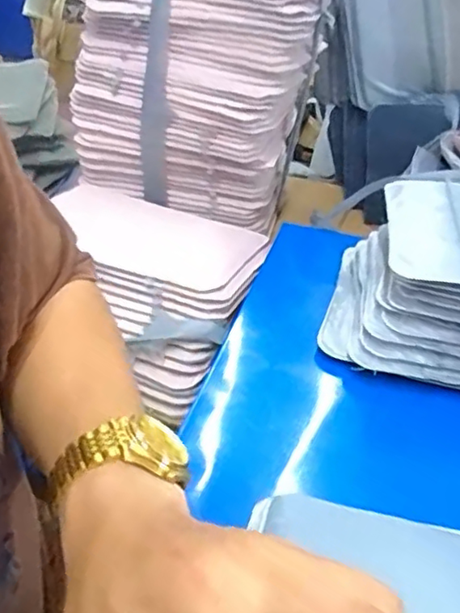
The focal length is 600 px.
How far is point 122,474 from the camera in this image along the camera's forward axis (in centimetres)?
27.7

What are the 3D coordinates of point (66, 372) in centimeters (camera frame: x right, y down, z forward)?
(-10.0, 4.0, 36.4)

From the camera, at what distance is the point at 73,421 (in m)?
0.356

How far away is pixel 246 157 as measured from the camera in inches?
33.57

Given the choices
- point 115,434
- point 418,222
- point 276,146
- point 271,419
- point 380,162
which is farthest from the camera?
point 380,162

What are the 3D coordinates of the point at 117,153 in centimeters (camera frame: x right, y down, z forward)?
(-17.9, -24.4, 92.8)

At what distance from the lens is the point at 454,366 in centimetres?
58.5

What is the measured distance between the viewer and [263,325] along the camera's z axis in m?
0.677

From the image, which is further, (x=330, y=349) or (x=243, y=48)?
(x=243, y=48)

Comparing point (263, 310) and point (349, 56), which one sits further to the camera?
point (349, 56)

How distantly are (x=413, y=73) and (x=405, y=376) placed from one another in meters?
0.751

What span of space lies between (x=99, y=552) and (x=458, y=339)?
1.452 ft

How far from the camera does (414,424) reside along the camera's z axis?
602 millimetres

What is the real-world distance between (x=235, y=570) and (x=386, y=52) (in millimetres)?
1134

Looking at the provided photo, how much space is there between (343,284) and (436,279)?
0.167 meters

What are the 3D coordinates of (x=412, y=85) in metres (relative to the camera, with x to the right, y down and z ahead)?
(0.348, -0.423, 1.126)

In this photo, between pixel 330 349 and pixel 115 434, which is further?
pixel 330 349

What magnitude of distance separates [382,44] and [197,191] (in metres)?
0.504

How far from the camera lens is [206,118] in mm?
833

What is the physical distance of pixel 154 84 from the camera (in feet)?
2.753

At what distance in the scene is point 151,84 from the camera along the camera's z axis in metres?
0.842

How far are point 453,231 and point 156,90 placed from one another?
46.6 cm

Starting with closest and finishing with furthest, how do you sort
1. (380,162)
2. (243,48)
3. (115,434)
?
(115,434)
(243,48)
(380,162)
